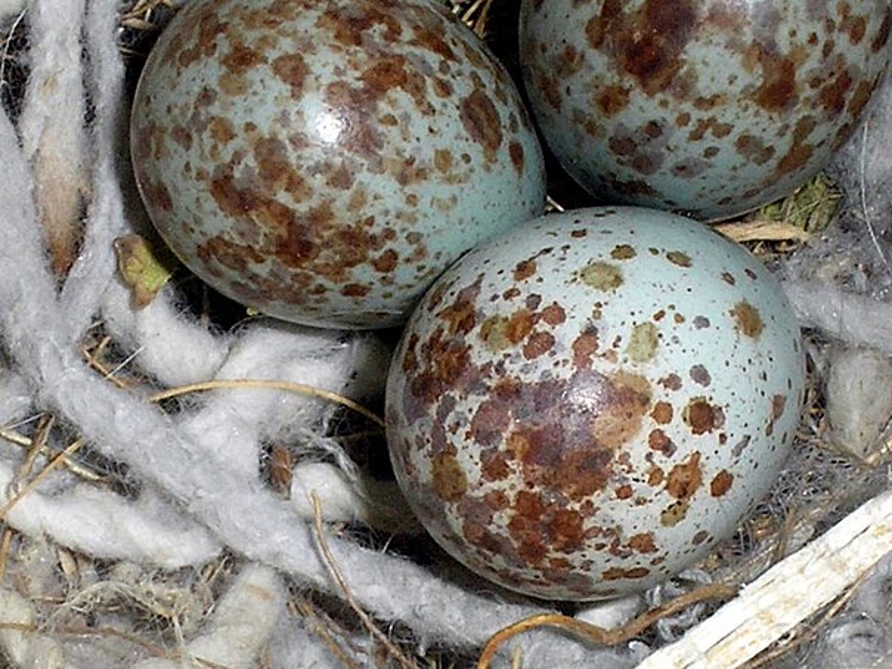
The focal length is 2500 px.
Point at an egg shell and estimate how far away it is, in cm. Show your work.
Pixel: (592, 399)
Edges: (409, 499), (784, 299)
Size in the image = √((784 − 409)² + (499 − 299)²) = 425 px
Actual size ≈ 2.4 cm
Distance = focal length × actual size / size in the image = 2500 × 2.4 / 425 = 14.1 cm
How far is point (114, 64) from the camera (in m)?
0.16
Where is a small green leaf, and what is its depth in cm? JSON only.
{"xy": [143, 268], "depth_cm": 16.0}
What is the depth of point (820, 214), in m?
0.17
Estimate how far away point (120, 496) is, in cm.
15.8
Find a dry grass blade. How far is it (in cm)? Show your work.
Pixel: (272, 387)
Edges: (151, 396), (381, 420)
Size in the image = √((381 − 151)² + (420 − 396)²) = 231 px
Actual size ≈ 1.5 cm
Distance = focal length × actual size / size in the image = 2500 × 1.5 / 231 = 16.2 cm
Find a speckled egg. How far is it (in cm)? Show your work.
Pixel: (327, 142)
Edges: (135, 98), (542, 192)
Size in the image = √((542 − 135)² + (192 − 98)²) = 418 px
Actual size ≈ 2.5 cm
Distance = focal length × actual size / size in the image = 2500 × 2.5 / 418 = 15.0 cm
